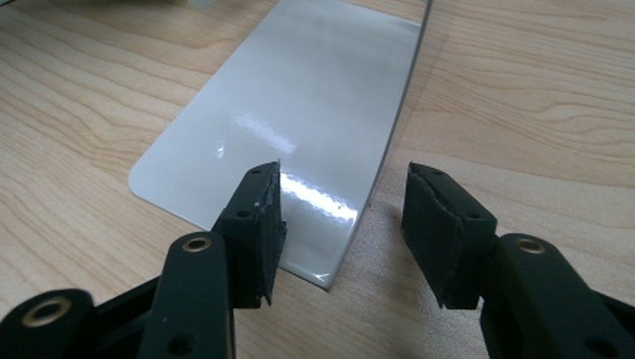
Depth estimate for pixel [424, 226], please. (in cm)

about 8.5 centimeters

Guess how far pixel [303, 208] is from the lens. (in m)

about 0.114 meters

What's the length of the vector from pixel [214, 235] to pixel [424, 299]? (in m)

about 0.067 meters

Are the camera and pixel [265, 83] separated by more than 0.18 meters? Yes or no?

no

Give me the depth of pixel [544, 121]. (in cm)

about 13.2 centimeters

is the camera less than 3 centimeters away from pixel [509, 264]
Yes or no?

no

